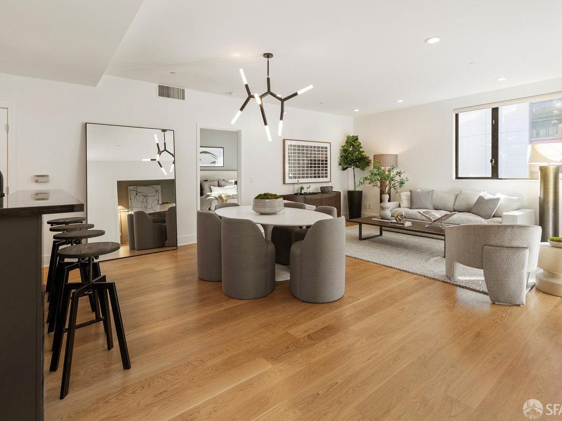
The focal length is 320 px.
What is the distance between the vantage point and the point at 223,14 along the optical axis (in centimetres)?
284

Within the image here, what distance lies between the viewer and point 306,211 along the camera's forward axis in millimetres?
3669

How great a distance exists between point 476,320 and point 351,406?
57.0 inches

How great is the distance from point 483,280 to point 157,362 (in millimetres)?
3169

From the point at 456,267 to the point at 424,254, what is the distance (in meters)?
1.13

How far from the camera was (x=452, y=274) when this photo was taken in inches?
127

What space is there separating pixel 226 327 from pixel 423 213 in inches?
134

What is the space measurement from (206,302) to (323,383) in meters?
1.46

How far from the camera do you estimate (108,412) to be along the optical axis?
1576 mm

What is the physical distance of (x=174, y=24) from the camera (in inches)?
118

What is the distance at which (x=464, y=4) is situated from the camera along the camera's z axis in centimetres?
268

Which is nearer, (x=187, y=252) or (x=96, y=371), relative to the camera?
(x=96, y=371)

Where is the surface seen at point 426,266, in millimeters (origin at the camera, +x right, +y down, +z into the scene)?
(1760, 678, 3842)

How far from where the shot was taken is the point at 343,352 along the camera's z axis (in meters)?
2.06

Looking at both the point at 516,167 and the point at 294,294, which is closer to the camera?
the point at 294,294

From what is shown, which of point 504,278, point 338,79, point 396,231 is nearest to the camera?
point 504,278

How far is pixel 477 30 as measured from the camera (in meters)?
3.15

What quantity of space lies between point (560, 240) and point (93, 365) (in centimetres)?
389

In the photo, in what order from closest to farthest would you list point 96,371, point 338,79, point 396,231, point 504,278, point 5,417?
point 5,417
point 96,371
point 504,278
point 338,79
point 396,231

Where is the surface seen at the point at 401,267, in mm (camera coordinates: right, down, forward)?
(1462, 685, 3853)

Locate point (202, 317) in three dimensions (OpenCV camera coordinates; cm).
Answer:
(-63, 86, 262)

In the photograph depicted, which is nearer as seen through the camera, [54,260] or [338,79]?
[54,260]

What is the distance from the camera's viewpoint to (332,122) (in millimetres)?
7472
